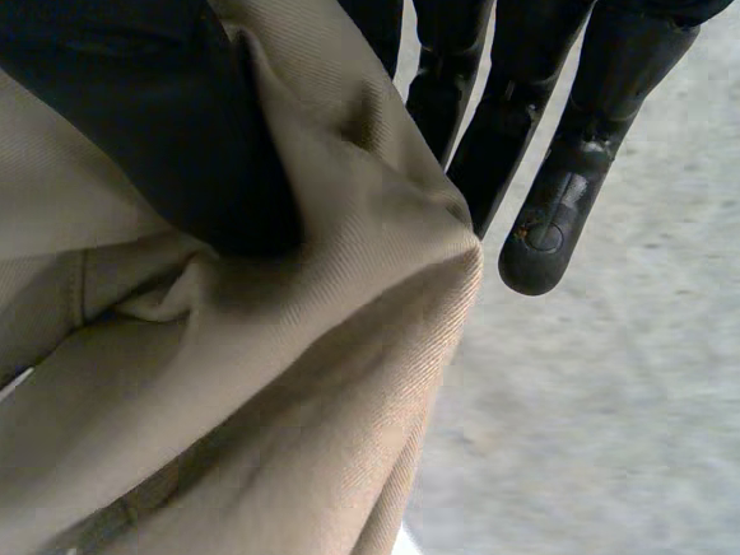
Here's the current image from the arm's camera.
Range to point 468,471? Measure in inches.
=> 20.7
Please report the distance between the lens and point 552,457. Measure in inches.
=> 19.8
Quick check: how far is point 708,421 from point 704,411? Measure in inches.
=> 0.4
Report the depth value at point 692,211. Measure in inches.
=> 18.5
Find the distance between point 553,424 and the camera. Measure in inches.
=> 19.8
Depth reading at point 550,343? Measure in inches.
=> 19.9
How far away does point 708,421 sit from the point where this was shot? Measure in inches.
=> 18.3
